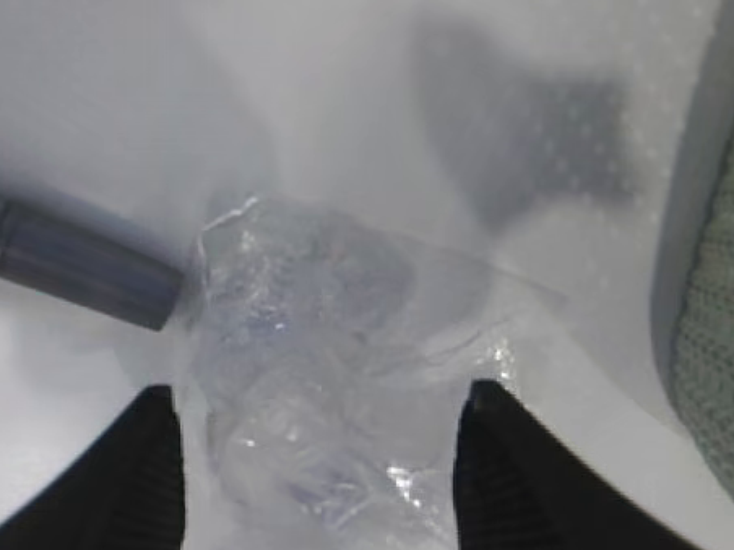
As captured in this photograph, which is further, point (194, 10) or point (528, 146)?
point (528, 146)

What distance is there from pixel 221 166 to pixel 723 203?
0.11 meters

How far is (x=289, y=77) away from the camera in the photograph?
0.15 m

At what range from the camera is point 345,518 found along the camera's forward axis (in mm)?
167

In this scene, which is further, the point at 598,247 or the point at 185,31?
the point at 598,247

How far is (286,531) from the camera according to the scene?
0.16m

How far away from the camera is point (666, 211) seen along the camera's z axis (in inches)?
7.04

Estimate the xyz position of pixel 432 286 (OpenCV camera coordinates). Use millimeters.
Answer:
(14, 2, 166)

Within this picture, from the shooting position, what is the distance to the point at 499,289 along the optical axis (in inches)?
6.70

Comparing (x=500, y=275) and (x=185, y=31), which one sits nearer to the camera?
(x=185, y=31)

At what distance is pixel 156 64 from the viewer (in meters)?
0.14

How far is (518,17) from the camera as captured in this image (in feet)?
0.53

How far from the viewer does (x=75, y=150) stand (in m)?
0.14

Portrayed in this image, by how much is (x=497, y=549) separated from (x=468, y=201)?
80mm

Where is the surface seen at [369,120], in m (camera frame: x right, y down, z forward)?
(0.000, -0.031, 0.156)

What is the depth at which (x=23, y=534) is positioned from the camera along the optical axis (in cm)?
7.8

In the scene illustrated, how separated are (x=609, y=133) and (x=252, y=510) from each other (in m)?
0.11

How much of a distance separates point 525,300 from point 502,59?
51 millimetres

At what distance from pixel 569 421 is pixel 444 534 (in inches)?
1.45

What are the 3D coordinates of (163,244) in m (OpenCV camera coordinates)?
(-0.038, -0.006, 0.148)

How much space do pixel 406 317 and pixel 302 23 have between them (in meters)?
0.06
